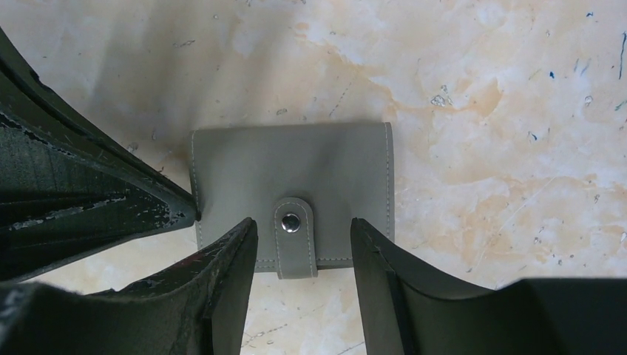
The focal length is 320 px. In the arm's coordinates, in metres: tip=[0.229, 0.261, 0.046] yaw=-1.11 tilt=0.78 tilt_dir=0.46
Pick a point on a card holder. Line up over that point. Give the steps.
Card holder: at (296, 174)
Going straight down, the gripper lands at: (305, 217)
Offset right in the image ≈ -0.005 m
Offset up in the image ≈ 0.022 m
Image right, in the arm's axes = (cos(yaw), sin(yaw)) = (cos(-1.11), sin(-1.11)) = (0.445, -0.896)
Image up, in the arm's axes = (-sin(yaw), cos(yaw)) = (0.896, 0.445)
Move = offset right × image right + offset up × image up = -0.005 × (0.445, -0.896) + 0.022 × (0.896, 0.445) = (0.017, 0.014) m
Goal = tip + move = (0.229, 0.261) + (0.017, 0.014) = (0.246, 0.275) m
Distance to move = √(0.017² + 0.014²) = 0.022 m
Lined up before the move (within 0.02 m)? 0.022 ≥ 0.02, so no
